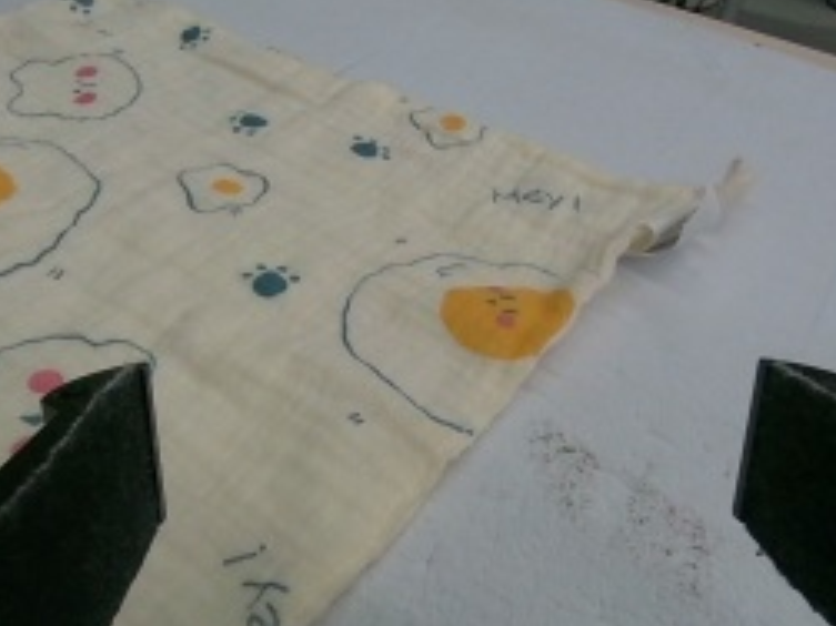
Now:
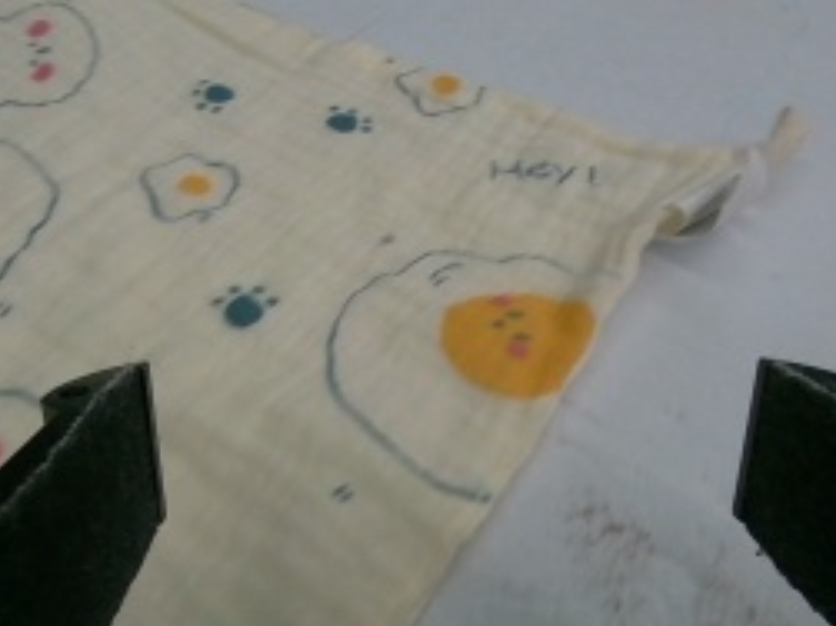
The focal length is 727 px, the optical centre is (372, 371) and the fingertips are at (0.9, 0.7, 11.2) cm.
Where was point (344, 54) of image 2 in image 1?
[365, 93]
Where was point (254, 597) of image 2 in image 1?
[284, 492]
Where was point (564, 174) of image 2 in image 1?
[554, 201]
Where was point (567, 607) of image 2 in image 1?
[531, 504]
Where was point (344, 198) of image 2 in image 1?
[365, 208]
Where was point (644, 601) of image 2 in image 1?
[590, 500]
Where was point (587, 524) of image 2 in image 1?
[546, 446]
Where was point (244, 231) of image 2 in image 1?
[271, 224]
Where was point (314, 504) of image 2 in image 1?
[332, 425]
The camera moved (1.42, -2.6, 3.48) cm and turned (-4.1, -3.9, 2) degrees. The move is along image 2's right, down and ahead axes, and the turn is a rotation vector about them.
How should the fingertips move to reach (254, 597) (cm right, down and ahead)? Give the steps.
In image 1: (284, 492)
Lens distortion: small
With the camera's turn undone = (284, 492) rotated by (4.1, 3.9, -2) degrees = (338, 441)
Shift in y = 441 - 597 = -156 px
Pixels from centre = 441 - 371 = 70 px
Depth = (focal length * move down - pixels from centre * move ahead) / shift = (727 * (-2.6) - 70 * 3.48) / (-156) = (-1890.2 - 243.6) / (-156) = -2133.8 / (-156) = 13.7 cm
Right of the camera = (x - centre x) * depth / focal length = (254 - 372) * 13.7 / 727 = -2.2 cm
Down from the camera = (y - centre y) * depth / focal length = (597 - 371) * 13.7 / 727 = 4.3 cm
From the fingertips = (right, down, depth) - fingertips = (-2.2, 4.3, 13.7) - (0.9, 0.7, 11.2) = (-3.1, 3.6, 2.5) cm
Would the fingertips close on that exact spot? no
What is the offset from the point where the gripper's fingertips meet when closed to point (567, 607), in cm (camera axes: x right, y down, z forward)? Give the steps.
In image 1: (531, 504)
Lens distortion: small
With the camera's turn undone = (531, 504) rotated by (4.1, 3.9, -2) degrees = (586, 446)
Shift in y = 446 - 607 = -161 px
Pixels from centre = 446 - 371 = 75 px
Depth = (focal length * move down - pixels from centre * move ahead) / shift = (727 * (-2.6) - 75 * 3.48) / (-161) = (-1890.2 - 261) / (-161) = -2151.2 / (-161) = 13.4 cm
Right of the camera = (x - centre x) * depth / focal length = (567 - 372) * 13.4 / 727 = 3.6 cm
Down from the camera = (y - centre y) * depth / focal length = (607 - 371) * 13.4 / 727 = 4.3 cm
From the fingertips = (right, down, depth) - fingertips = (3.6, 4.3, 13.4) - (0.9, 0.7, 11.2) = (2.7, 3.6, 2.2) cm
Would the fingertips close on that exact spot? no
